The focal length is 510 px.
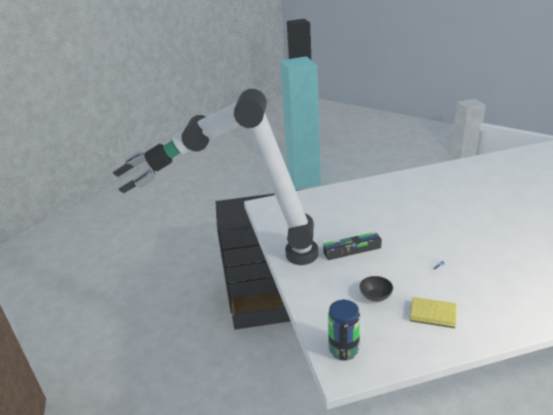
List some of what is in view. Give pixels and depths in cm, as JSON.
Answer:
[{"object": "sponge", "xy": [433, 312], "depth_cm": 132.4}, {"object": "bowl", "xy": [376, 288], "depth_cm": 144.6}, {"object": "box", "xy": [352, 245], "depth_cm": 157.1}, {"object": "jar", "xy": [344, 329], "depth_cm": 118.0}]

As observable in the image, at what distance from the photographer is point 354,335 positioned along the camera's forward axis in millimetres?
1198

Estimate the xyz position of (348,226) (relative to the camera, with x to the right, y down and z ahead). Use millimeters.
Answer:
(245, 66, 1723)

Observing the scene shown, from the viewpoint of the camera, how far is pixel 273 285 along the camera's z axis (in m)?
2.590

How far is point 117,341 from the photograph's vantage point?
8.402ft

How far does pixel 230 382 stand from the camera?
229.4 centimetres

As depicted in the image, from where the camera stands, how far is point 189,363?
2.404 m

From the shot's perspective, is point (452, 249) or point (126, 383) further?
point (126, 383)

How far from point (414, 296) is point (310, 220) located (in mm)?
384

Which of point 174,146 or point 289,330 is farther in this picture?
point 289,330

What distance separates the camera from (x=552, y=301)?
1361 millimetres

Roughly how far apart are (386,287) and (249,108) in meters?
0.626

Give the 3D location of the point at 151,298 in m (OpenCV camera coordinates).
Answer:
(-0.694, 0.506, 2.813)

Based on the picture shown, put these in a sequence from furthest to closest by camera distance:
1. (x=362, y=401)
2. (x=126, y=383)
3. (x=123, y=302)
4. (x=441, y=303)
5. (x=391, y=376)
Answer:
(x=123, y=302), (x=126, y=383), (x=362, y=401), (x=441, y=303), (x=391, y=376)

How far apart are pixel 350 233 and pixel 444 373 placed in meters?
0.594

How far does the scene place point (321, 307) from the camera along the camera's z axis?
1.405 m

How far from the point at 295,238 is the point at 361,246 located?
8.73 inches

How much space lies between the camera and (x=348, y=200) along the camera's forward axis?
1.868 metres
